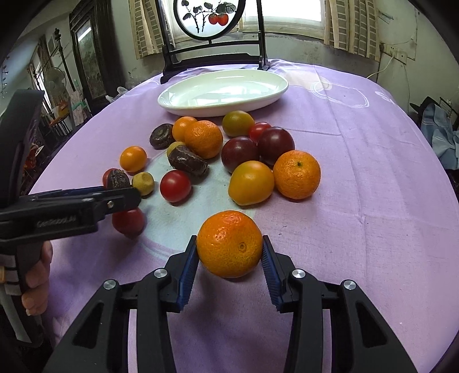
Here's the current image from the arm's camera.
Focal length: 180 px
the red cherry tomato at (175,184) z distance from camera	15.5 centimetres
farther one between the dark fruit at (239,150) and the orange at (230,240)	the dark fruit
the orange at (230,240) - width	4.0 centimetres
